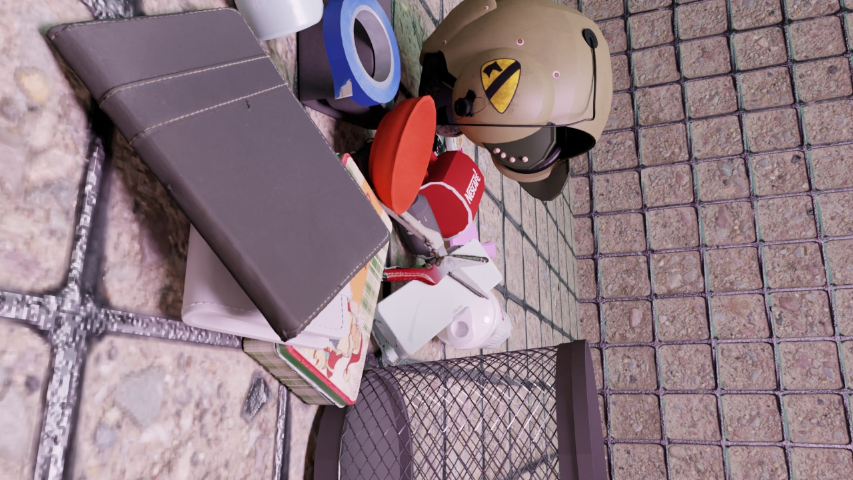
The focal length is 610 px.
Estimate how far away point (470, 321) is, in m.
0.84
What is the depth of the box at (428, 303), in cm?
70.9
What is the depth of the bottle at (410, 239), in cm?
76.4
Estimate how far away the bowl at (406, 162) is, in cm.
61.7
